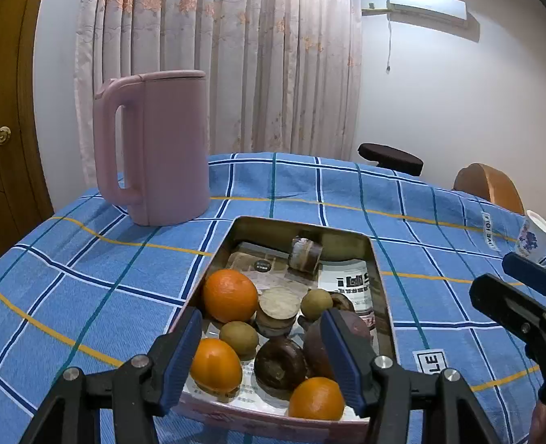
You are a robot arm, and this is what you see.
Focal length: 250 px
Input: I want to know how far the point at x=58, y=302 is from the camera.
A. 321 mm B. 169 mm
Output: B.
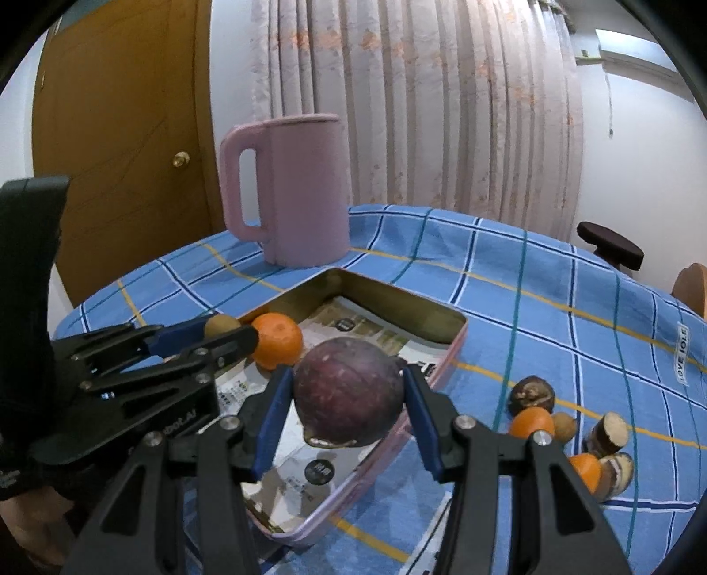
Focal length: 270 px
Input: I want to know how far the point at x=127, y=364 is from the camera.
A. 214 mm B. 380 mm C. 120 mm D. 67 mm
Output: C.
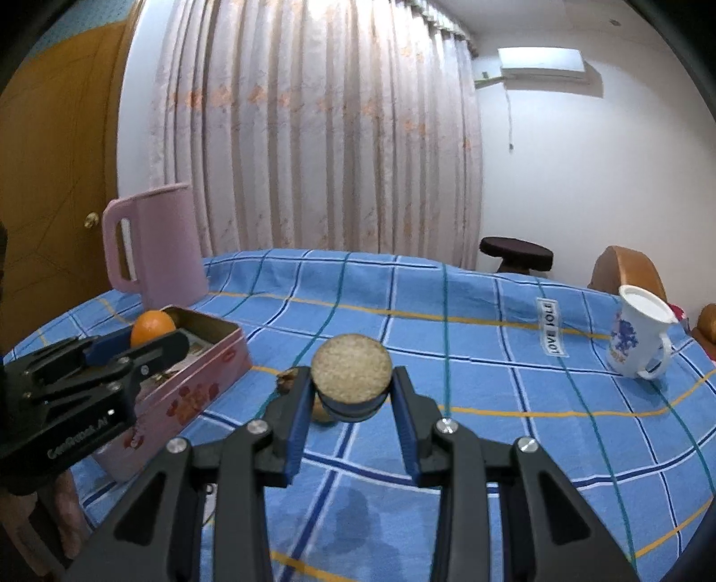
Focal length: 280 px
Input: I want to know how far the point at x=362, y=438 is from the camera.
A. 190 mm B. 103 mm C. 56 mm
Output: A.
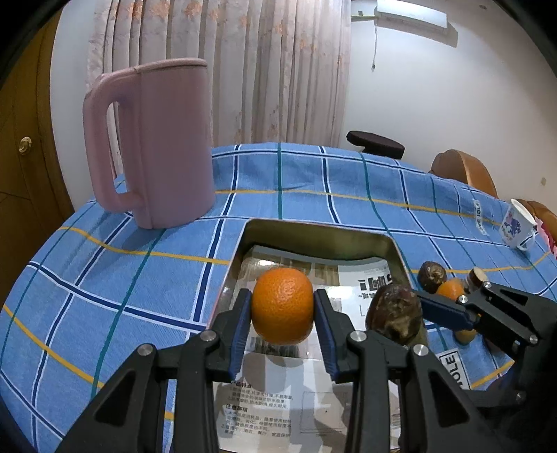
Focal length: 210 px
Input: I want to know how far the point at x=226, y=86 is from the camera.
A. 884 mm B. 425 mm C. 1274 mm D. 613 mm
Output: A.
